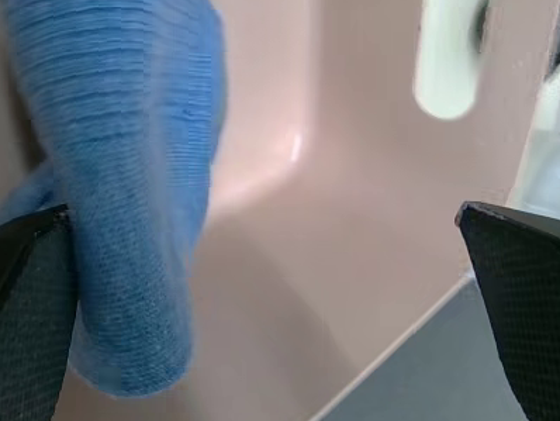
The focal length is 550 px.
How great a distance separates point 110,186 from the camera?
0.089 m

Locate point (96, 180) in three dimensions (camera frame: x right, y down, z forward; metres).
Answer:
(-0.030, -0.005, 0.088)

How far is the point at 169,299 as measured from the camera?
0.320ft

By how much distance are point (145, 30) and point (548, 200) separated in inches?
16.78

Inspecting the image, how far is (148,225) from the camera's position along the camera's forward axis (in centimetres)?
9.3

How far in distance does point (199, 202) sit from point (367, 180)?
0.117 metres

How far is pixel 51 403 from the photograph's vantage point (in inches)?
3.17

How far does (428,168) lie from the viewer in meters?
0.227

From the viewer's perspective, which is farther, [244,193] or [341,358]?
[244,193]

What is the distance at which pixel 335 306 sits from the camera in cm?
19.2

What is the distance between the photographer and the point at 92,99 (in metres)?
0.085

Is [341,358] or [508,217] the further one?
[341,358]

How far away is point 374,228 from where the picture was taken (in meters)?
0.228

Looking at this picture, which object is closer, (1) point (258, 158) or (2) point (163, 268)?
(2) point (163, 268)

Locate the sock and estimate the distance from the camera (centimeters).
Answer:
(131, 140), 9.0 centimeters

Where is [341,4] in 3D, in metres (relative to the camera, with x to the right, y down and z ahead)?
(0.025, -0.084, 0.221)
